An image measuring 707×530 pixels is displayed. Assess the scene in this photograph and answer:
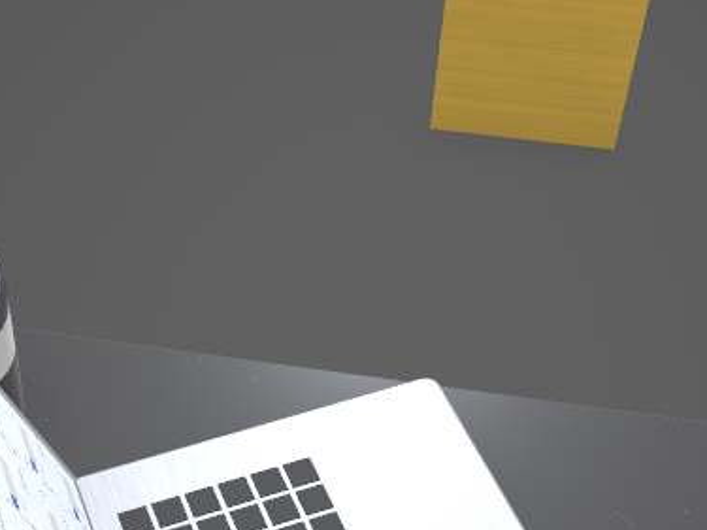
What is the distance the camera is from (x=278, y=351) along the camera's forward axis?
1766mm

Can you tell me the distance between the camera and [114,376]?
2.992 feet

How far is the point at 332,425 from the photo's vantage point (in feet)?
2.895

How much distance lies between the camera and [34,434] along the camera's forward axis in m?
0.797

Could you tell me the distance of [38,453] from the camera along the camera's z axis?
2.557 feet

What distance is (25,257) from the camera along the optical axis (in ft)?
6.048

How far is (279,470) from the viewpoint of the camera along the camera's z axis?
33.80 inches
